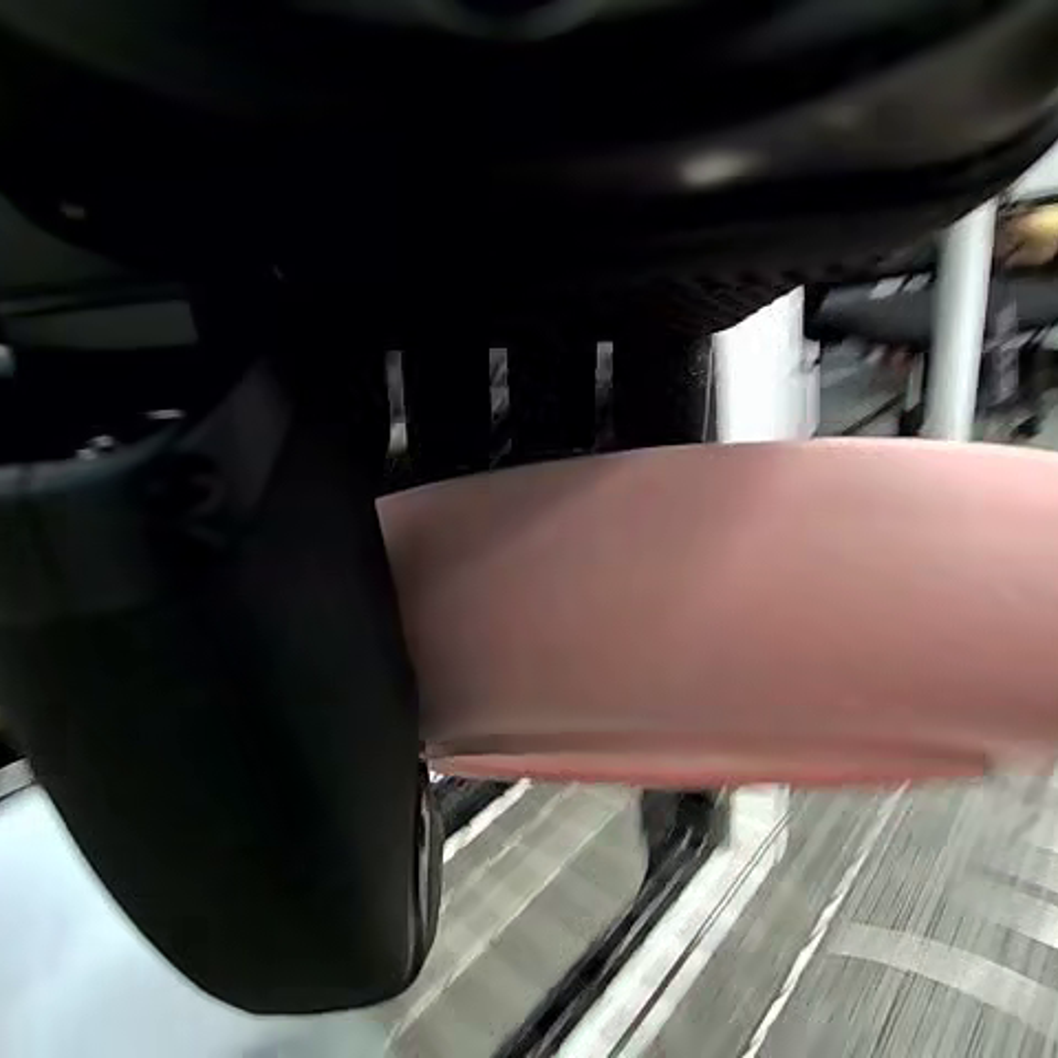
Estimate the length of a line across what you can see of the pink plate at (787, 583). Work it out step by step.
Physical span ≈ 4.2 cm
Edges: (786, 445), (790, 782)
Apparent span = √((790 - 786)² + (782 - 445)²) = 337 px
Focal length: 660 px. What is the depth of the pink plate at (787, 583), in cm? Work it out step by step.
Depth = focal length × physical span / apparent span = 660 × 4.2 / 337 = 8.2 cm
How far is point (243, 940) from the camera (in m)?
0.068
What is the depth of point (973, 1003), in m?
0.598
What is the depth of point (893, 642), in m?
0.074
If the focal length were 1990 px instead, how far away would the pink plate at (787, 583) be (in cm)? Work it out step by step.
Depth = focal length × physical span / apparent span = 1990 × 4.2 / 337 = 24.8 cm
